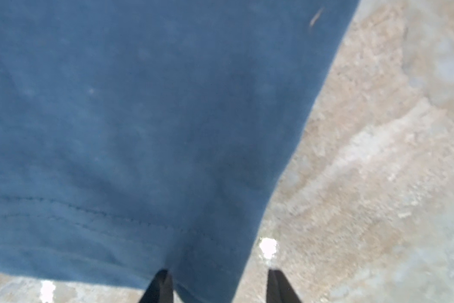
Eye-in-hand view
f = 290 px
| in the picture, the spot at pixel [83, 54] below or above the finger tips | Above |
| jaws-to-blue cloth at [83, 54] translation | Left 38 millimeters, up 68 millimeters, forward 12 millimeters |
